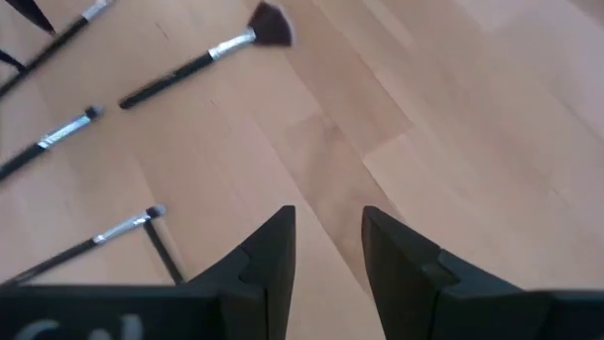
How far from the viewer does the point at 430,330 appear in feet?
0.209

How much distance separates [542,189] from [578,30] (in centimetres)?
13.5

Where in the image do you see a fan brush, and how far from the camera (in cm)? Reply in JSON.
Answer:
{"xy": [207, 58], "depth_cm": 26.1}

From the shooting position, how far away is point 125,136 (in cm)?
25.1

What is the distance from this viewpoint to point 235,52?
0.267 m

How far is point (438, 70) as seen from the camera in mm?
247

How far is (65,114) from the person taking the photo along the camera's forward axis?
0.262 m

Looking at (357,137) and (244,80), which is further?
(244,80)

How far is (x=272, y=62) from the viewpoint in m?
0.261

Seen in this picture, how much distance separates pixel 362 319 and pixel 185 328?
0.188m

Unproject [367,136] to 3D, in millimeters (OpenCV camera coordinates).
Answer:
(47, -24, 236)

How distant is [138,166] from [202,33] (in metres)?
0.125

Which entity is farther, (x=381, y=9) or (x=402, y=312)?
(x=381, y=9)

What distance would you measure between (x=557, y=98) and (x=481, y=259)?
0.433 feet

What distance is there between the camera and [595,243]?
0.202 m

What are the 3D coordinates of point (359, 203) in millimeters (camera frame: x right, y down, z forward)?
(39, 23, 221)

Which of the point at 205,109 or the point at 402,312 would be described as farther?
the point at 205,109

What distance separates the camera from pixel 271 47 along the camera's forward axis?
26.6 cm
